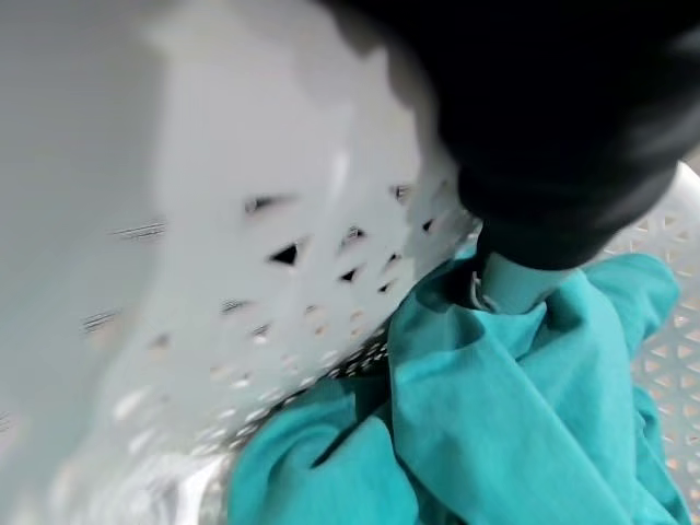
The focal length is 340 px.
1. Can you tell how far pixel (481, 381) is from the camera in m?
Roughly 0.091m.
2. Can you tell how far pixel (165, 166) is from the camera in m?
Roughly 0.045m.
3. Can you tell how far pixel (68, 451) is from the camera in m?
Roughly 0.073m.
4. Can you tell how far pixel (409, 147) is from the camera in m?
Roughly 0.065m.
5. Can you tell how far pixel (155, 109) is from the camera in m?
Roughly 0.040m.
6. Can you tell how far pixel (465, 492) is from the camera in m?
Roughly 0.088m.
